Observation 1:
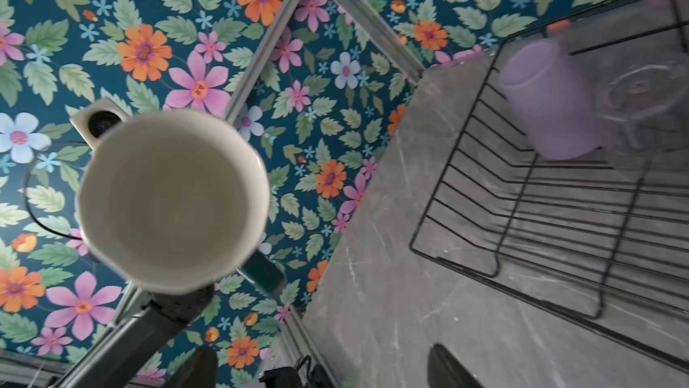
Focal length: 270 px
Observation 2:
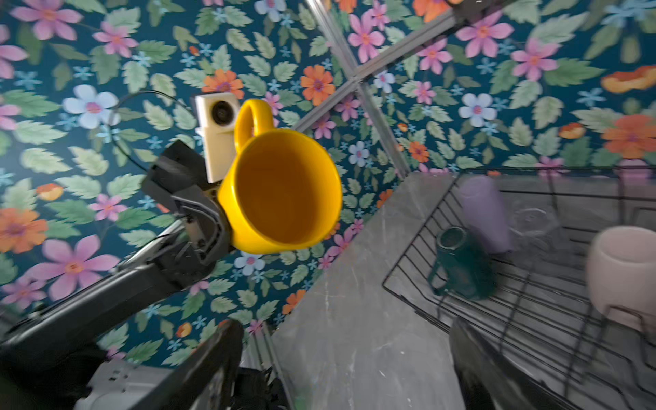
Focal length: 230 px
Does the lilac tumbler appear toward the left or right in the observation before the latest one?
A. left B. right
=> B
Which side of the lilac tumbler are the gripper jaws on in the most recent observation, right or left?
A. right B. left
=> B
